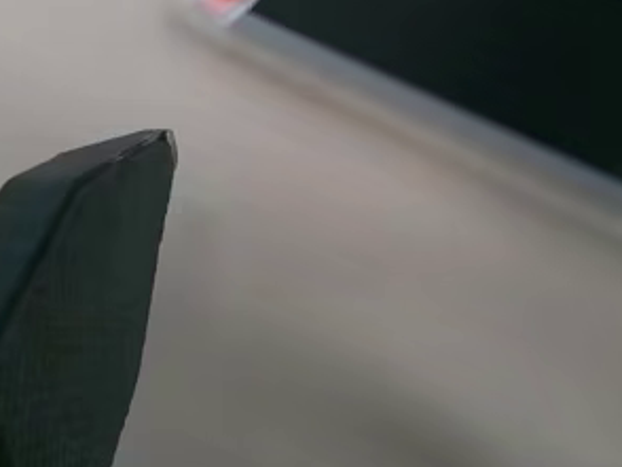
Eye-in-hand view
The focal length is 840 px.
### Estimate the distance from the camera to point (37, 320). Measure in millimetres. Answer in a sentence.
The camera is 69mm from point (37, 320).

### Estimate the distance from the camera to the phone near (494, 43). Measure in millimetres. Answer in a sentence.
The camera is 150mm from the phone near (494, 43).

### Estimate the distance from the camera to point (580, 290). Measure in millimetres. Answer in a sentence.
The camera is 129mm from point (580, 290).

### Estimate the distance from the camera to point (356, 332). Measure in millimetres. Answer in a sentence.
The camera is 128mm from point (356, 332).

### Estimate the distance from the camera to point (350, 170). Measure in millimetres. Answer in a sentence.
The camera is 145mm from point (350, 170).

